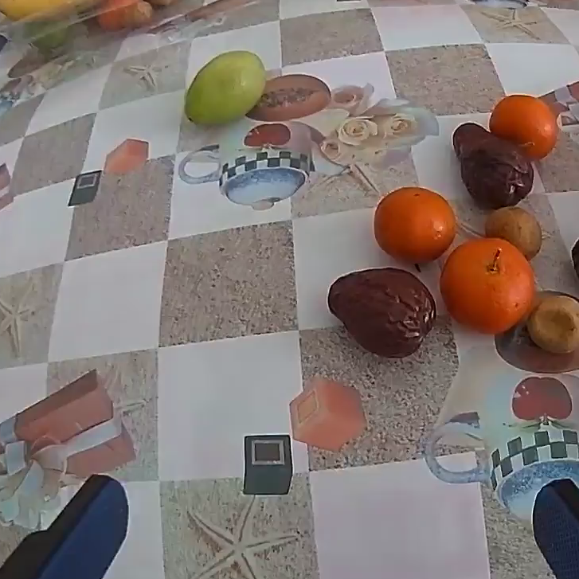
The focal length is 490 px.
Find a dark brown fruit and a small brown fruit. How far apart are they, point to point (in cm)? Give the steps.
Dark brown fruit: at (386, 309), depth ≈ 18.6 cm
Small brown fruit: at (510, 222), depth ≈ 20.2 cm
Offset in the image plane ≈ 7.1 cm
Depth offset = 20.2 − 18.6 = 1.6 cm
Distance = √(offset in the image plane² + depth offset²) = √(7.1² + 1.6²) = 7.3 cm
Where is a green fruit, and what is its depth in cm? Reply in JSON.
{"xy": [227, 86], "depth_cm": 24.7}
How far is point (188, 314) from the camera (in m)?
0.23
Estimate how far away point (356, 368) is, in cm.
20.9
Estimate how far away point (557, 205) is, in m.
0.23
